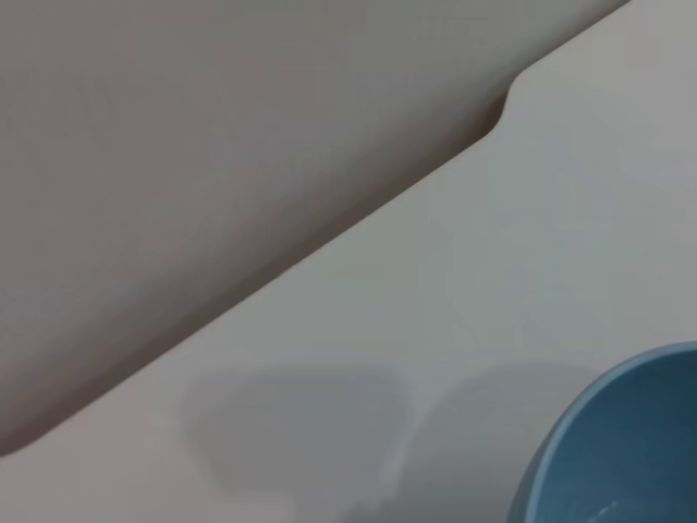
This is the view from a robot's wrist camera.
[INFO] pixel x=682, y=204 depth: 0.360 meters.
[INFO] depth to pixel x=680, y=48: 0.430 meters.
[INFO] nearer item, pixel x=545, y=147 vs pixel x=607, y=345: Pixel x=607, y=345.
